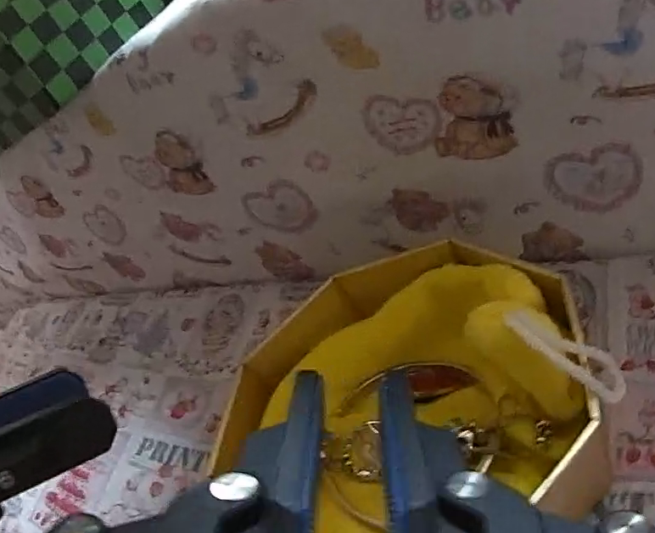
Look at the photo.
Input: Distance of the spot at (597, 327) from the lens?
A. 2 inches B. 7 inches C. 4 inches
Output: B
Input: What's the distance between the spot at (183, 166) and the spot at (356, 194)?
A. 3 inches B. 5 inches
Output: A
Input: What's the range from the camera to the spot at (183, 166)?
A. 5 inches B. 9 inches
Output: B
